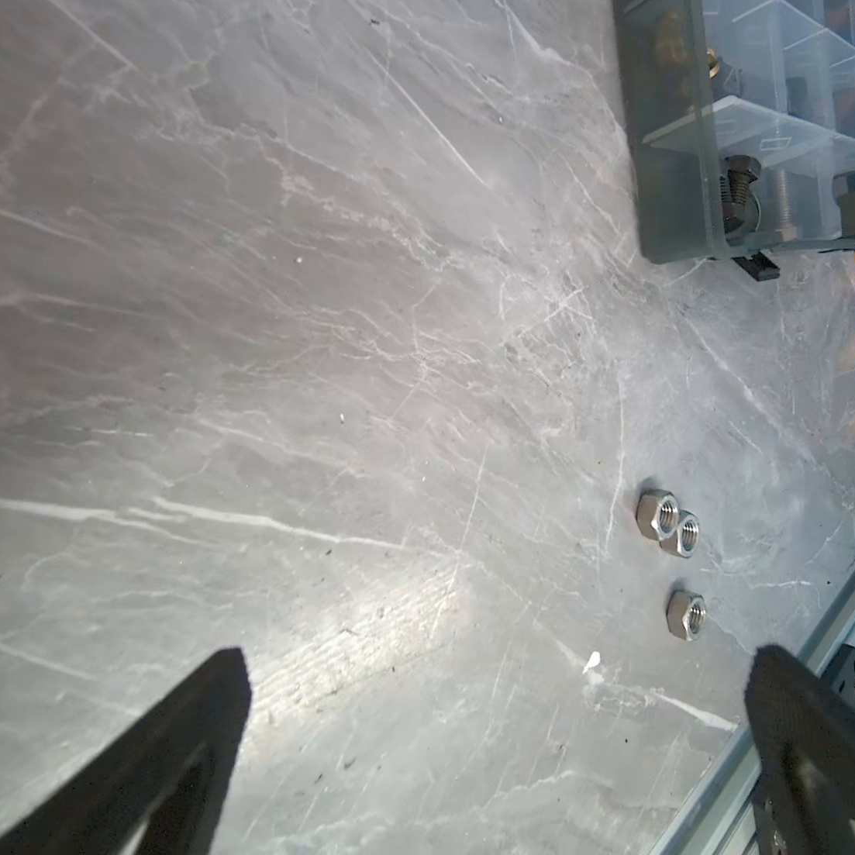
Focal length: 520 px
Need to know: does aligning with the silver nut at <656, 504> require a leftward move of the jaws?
no
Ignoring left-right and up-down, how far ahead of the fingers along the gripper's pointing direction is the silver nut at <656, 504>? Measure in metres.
0.162 metres
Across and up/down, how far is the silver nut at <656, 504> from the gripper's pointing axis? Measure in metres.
right 0.083 metres, down 0.095 metres
